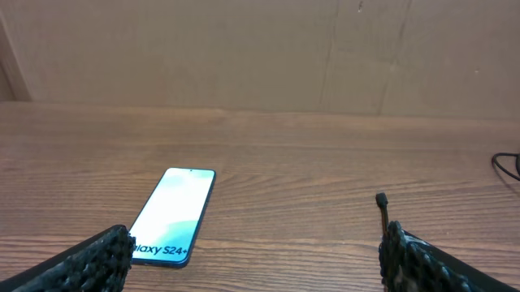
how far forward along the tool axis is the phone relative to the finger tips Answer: Approximately 162 mm.
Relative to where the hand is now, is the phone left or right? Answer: Left.
